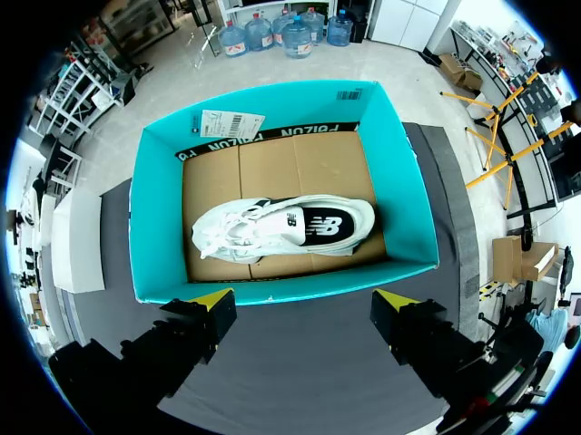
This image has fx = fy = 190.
Would the white sneaker be too wide to fit between fingers spread 35 mm apart?
A. No
B. Yes
Answer:
B.
Without touching the camera, which way should the teal box at (x=172, y=140) be moved sideways so that it's centred horizontally in the frame?
A. left
B. right
Answer:
B.
As the frame is displayed, does the white sneaker sit down or up from the teal box at (x=172, y=140)?
A. up
B. down
Answer:
B.
Does the paper tag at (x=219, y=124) need to move down or up in the image so that it reaches the white sneaker?
A. down
B. up
Answer:
A.
